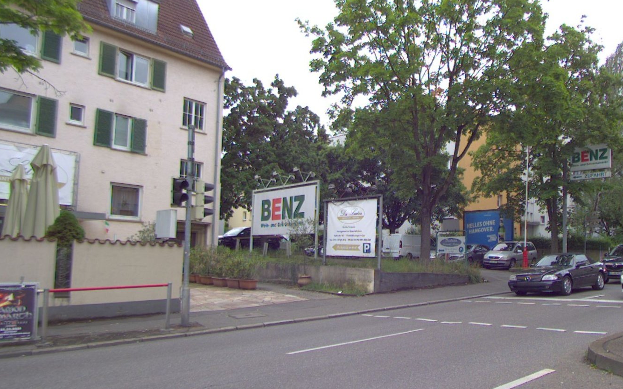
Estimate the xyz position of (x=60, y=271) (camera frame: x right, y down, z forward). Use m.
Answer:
(-5.42, 1.63, 10.61)

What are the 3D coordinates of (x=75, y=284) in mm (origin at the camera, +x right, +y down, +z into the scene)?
(-5075, 1905, 10532)

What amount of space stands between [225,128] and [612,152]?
2309 centimetres

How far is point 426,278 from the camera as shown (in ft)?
53.3

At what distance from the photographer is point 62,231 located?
431 inches

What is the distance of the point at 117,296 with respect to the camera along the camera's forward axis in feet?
35.8

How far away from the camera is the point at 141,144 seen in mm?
21922

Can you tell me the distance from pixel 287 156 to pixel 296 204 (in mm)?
6950

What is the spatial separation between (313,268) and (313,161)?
11625mm

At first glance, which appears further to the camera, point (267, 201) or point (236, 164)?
point (236, 164)

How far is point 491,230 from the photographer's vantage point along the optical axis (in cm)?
2991

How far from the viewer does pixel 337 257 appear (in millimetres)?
17091

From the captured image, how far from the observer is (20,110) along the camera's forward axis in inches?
765

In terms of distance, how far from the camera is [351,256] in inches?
671

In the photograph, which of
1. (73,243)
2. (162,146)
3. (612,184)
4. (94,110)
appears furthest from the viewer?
(612,184)

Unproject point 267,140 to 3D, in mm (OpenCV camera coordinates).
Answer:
(-2371, -2858, 26315)

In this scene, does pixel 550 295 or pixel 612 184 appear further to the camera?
pixel 612 184

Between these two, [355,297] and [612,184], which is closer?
[355,297]

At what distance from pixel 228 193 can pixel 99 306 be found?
14.5m

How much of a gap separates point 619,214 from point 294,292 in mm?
27690

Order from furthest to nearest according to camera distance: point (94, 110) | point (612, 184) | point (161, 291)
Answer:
1. point (612, 184)
2. point (94, 110)
3. point (161, 291)

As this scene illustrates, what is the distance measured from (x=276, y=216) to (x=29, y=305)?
12.8m

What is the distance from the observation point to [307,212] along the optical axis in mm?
18853
